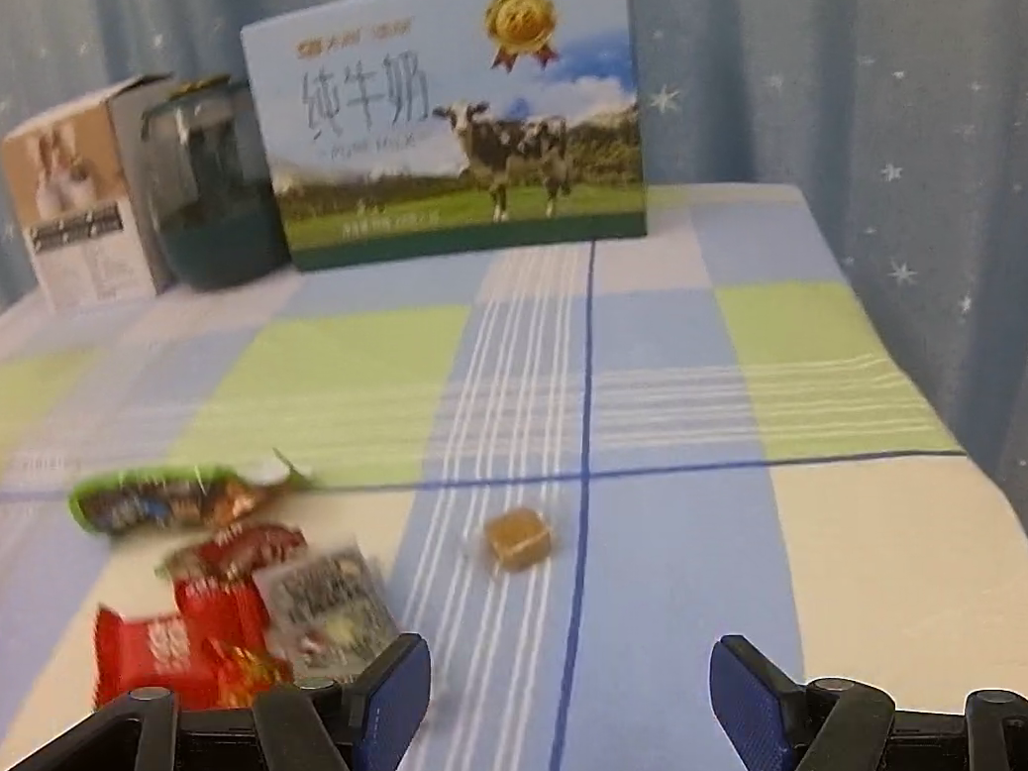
Q: how wide would u say the small brown candy near x=518, y=536 is
Round it.
A: 1 inch
Q: please estimate depth for the small brown candy near x=518, y=536
Round it.
A: 11 inches
